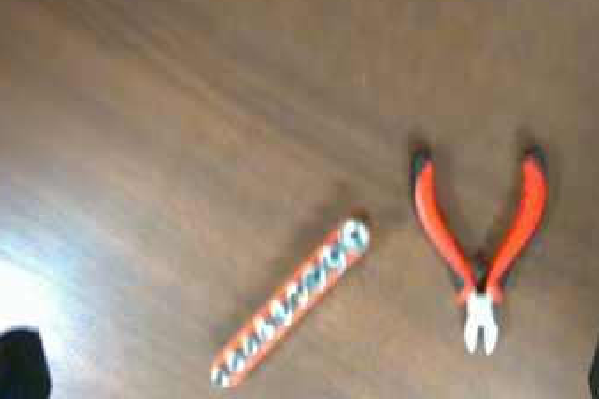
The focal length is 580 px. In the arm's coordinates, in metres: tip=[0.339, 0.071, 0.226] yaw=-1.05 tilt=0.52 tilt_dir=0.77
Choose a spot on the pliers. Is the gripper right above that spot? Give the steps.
Pliers: at (477, 289)
Going straight down, the gripper lands at: (377, 232)
Offset right in the picture ≈ 0.053 m
Offset up in the picture ≈ -0.028 m
Picture right, in the arm's axes = (cos(yaw), sin(yaw)) = (cos(-1.05), sin(-1.05)) = (0.498, -0.867)
Picture up, in the arm's axes = (-sin(yaw), cos(yaw)) = (0.867, 0.498)
Move = offset right × picture right + offset up × picture up = 0.053 × (0.498, -0.867) + (-0.028) × (0.867, 0.498) = (0.002, -0.060) m
Target = tip + move = (0.339, 0.071) + (0.002, -0.060) = (0.341, 0.011) m
Distance to move = √(0.002² + (-0.060)²) = 0.060 m
Lined up (within 0.02 m)? 0.060 ≥ 0.02, so no
